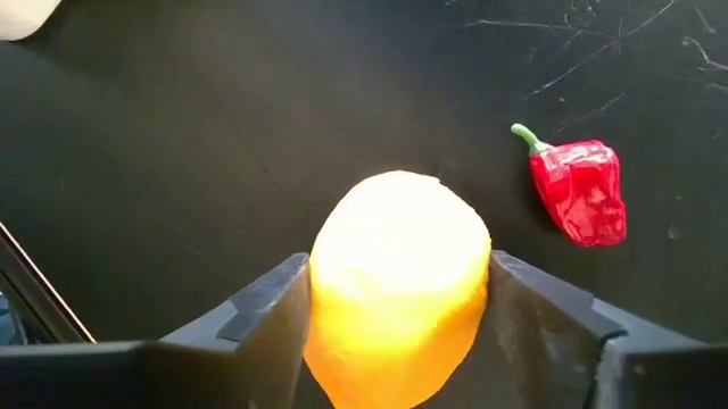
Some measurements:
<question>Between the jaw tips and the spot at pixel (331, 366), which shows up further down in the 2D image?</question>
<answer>The spot at pixel (331, 366).</answer>
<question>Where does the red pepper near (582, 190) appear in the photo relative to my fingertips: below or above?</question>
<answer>Above.</answer>
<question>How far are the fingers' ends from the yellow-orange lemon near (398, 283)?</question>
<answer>Approximately 1.8 cm.</answer>
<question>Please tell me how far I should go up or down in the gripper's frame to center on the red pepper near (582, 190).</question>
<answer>2.2 cm up.</answer>
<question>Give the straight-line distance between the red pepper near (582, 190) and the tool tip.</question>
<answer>Approximately 5.7 cm.</answer>
